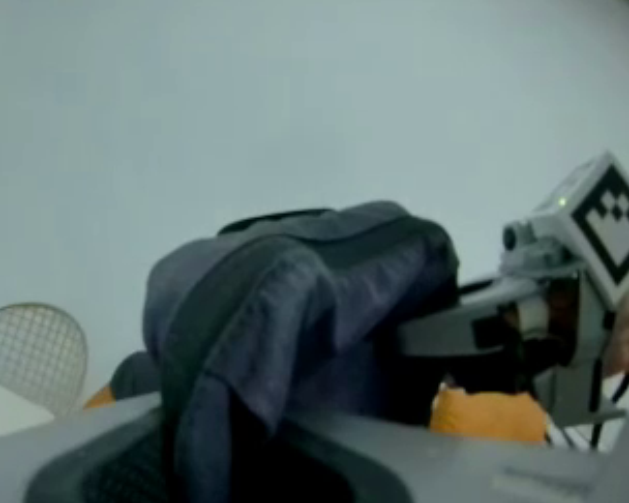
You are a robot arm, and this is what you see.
depth check: the spot at pixel (367, 131) beyond the spot at pixel (135, 139)? (yes/no)
Yes.

I'm wondering how far the spot at pixel (406, 36) is from the spot at pixel (387, 106). (Unit: inches)
12.3

Is the spot at pixel (83, 220) less than 45 inches away from where the picture was taken? (yes/no)
Yes.

camera distance: the spot at pixel (387, 106) less than the spot at pixel (121, 172)? (yes/no)
No.

need distance the spot at pixel (46, 44) to the spot at pixel (367, 131)
(Unit: inches)
47.5

Camera-to-spot at pixel (406, 36) range (inches)?
42.4

Camera distance of the spot at pixel (46, 44) (inches)?
28.2

